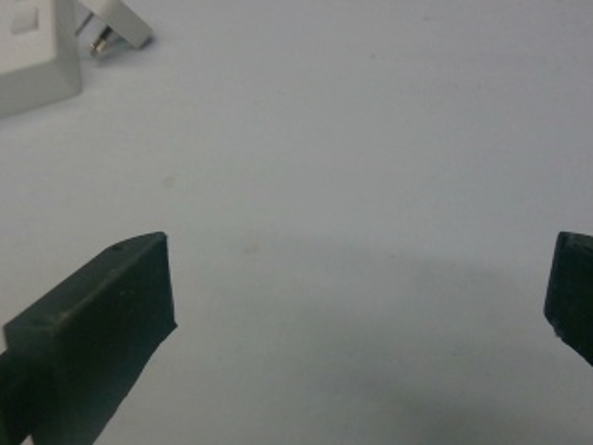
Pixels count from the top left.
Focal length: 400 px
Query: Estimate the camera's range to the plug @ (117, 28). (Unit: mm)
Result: about 246 mm
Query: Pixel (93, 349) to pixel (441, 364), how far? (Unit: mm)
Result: about 107 mm
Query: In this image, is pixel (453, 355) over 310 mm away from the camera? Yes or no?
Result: no
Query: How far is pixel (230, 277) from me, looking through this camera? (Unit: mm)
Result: about 161 mm
